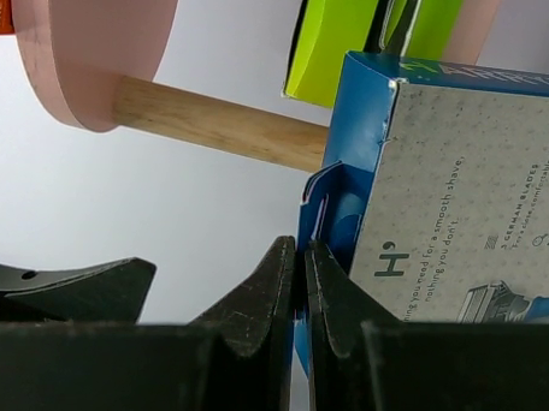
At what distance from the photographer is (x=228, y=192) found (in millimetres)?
561

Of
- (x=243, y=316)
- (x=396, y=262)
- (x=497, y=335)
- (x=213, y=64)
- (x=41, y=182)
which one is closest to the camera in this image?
(x=497, y=335)

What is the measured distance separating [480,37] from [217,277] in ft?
1.64

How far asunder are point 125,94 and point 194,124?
4.3 cm

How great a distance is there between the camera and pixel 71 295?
0.25 m

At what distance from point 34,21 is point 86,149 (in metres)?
0.39

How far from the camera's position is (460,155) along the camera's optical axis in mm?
128

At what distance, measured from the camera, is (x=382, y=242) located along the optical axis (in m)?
0.14

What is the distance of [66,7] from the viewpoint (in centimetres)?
19.7

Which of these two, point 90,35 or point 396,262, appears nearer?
point 396,262

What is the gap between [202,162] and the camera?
0.55 m

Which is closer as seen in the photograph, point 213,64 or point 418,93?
point 418,93

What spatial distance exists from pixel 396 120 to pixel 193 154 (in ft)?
1.45

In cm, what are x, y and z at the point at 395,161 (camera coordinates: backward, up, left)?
(-12.4, 1.2, -3.2)

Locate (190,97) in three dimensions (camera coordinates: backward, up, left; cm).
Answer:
(-28.1, 6.4, 4.9)

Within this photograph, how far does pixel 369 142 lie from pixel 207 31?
39.1 centimetres

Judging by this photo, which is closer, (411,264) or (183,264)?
(411,264)

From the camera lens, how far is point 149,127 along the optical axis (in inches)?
11.10

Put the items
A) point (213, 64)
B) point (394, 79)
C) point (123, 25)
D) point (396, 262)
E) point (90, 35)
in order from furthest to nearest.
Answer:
1. point (213, 64)
2. point (123, 25)
3. point (90, 35)
4. point (396, 262)
5. point (394, 79)

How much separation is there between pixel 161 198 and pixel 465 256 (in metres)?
0.47

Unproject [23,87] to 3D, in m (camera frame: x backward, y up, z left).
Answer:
(-0.525, 0.130, 0.274)

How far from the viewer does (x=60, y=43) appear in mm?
202

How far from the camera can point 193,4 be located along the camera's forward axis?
1.513 ft
